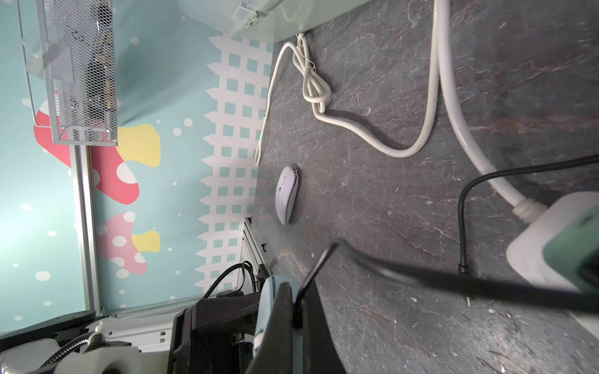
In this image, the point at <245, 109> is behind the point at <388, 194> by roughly 16 inches.
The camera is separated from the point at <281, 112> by 19 inches.
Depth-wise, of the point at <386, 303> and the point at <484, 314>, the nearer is the point at <484, 314>.
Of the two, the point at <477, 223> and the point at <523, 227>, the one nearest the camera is the point at <523, 227>.
